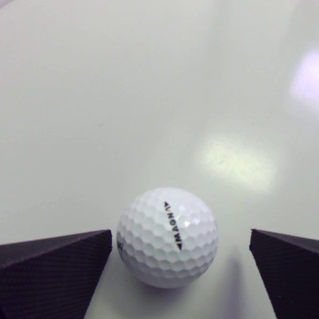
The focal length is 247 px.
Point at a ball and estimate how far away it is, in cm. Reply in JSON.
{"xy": [167, 237], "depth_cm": 8.5}
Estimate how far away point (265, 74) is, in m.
0.197
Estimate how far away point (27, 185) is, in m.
0.132
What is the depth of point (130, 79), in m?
0.179
